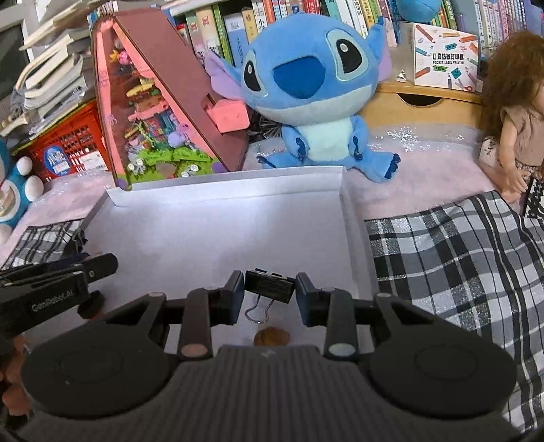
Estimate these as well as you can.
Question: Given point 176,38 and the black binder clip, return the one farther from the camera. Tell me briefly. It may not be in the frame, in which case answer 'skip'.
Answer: Looks like point 176,38.

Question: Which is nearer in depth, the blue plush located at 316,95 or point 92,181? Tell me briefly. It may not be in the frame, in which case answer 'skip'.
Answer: Closer: the blue plush located at 316,95

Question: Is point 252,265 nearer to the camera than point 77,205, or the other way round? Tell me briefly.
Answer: Point 252,265.

